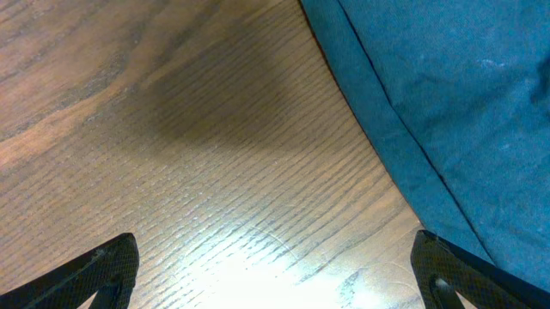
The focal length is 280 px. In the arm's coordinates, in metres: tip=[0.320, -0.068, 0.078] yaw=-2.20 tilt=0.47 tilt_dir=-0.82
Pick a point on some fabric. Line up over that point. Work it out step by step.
Fabric: pixel (440, 61)
Going straight down, the gripper lands at: (259, 211)
Offset right in the image ≈ 0.117 m
Offset up in the image ≈ 0.100 m
Image right, in the arm's axes = (cos(yaw), sin(yaw)) = (cos(-2.20), sin(-2.20)) = (-0.589, -0.808)
Image up, in the arm's axes = (-sin(yaw), cos(yaw)) = (0.808, -0.589)
Move = offset right × image right + offset up × image up = 0.117 × (-0.589, -0.808) + 0.100 × (0.808, -0.589) = (0.012, -0.153) m
Target = tip + move = (0.320, -0.068) + (0.012, -0.153) = (0.332, -0.221) m
Length of the move = √(0.012² + (-0.153)²) = 0.153 m
Lined up before the move (within 0.02 m)? 0.153 ≥ 0.02, so no
